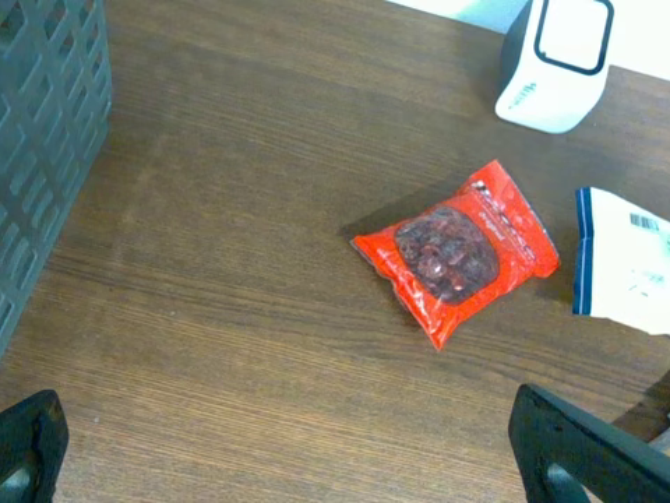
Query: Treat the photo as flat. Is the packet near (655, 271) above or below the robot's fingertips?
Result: above
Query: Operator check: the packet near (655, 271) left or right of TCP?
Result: right
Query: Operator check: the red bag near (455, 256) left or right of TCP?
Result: right
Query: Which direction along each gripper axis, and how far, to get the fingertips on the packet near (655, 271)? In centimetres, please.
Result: right 31.6 centimetres; down 11.4 centimetres; forward 27.3 centimetres
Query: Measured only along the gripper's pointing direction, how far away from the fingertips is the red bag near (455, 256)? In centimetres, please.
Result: 27.0 centimetres
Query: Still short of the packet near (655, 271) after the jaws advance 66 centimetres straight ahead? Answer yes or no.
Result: no
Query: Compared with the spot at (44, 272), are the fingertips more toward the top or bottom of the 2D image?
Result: bottom
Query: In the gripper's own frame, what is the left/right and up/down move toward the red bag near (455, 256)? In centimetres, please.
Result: right 13.8 centimetres; down 9.8 centimetres
